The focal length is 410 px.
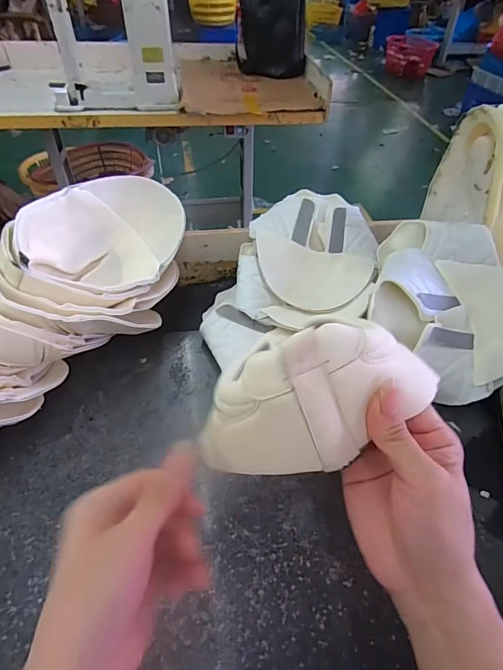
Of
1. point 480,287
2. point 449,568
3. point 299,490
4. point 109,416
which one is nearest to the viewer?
point 449,568

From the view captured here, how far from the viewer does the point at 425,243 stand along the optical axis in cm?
52.1

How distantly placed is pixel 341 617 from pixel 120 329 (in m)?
0.348

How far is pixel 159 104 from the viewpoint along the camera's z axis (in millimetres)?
1297

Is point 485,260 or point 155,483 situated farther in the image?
point 485,260

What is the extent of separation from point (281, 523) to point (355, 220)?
0.404 m

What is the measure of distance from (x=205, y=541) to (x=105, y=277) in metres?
0.332

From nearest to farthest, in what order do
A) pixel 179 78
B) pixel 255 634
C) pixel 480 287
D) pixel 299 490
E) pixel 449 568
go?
pixel 449 568 < pixel 255 634 < pixel 299 490 < pixel 480 287 < pixel 179 78

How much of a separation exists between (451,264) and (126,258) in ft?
1.373

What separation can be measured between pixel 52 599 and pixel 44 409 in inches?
10.89

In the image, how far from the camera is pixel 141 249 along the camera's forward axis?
1.781 feet

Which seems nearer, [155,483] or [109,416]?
[155,483]

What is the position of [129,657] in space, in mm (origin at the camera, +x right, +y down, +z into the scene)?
(-63, 166, 213)

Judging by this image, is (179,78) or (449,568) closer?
(449,568)

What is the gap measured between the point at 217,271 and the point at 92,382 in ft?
0.840

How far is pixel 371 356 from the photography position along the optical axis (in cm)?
22.7

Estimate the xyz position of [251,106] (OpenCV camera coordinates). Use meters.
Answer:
(0.001, -0.746, 1.331)

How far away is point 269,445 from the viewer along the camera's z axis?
240mm

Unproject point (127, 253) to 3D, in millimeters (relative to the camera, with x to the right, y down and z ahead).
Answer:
(-163, -107, 538)

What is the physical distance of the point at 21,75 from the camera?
1507 mm

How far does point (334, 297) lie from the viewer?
1.675ft

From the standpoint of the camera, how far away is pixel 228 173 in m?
2.536

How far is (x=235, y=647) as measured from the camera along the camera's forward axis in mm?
312
